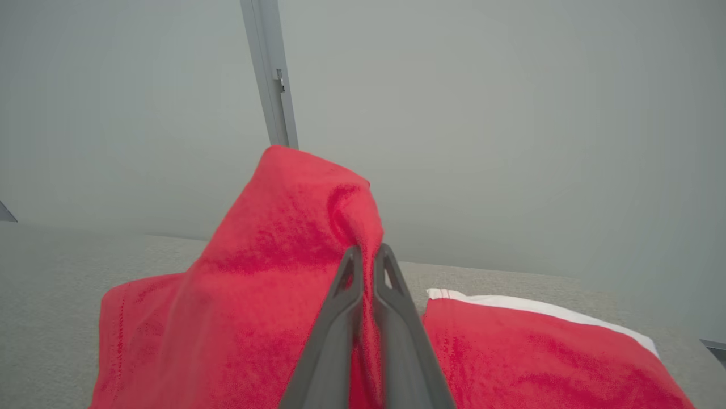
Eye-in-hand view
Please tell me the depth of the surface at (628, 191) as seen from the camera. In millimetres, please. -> Approx. 420 millimetres.
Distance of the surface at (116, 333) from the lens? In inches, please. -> Approx. 6.4 inches.
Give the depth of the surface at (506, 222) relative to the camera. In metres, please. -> Approx. 0.493 metres.
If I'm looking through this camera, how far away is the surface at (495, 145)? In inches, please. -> Approx. 16.8 inches.
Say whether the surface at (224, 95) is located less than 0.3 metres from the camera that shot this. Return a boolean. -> False
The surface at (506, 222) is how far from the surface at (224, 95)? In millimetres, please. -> Approx. 540 millimetres.
